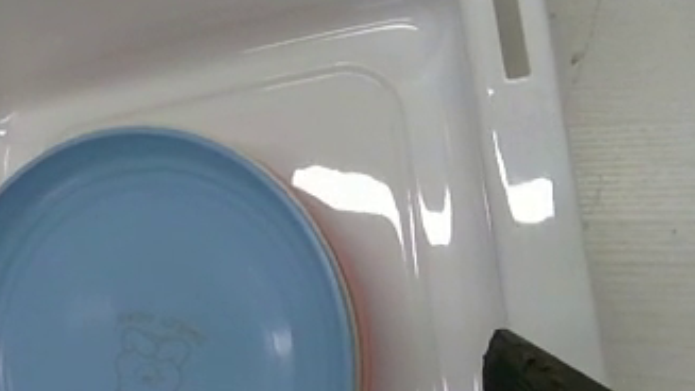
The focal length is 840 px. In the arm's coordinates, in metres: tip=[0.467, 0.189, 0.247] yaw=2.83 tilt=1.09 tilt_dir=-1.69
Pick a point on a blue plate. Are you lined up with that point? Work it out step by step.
Blue plate: pixel (154, 292)
Where the gripper would land if it went straight down: (442, 380)
Offset right in the image ≈ -0.109 m
Offset up in the image ≈ 0.035 m
Image right, in the arm's axes = (cos(yaw), sin(yaw)) = (cos(2.83), sin(2.83)) = (-0.952, 0.307)
Image up, in the arm's axes = (-sin(yaw), cos(yaw)) = (-0.307, -0.952)
Move = offset right · image right + offset up · image up = -0.109 · (-0.952, 0.307) + 0.035 · (-0.307, -0.952) = (0.093, -0.067) m
New position = tip + move = (0.467, 0.189) + (0.093, -0.067) = (0.560, 0.122) m
Distance to move = √(0.093² + (-0.067)²) = 0.115 m
Lined up (within 0.02 m)? 0.115 ≥ 0.02, so no
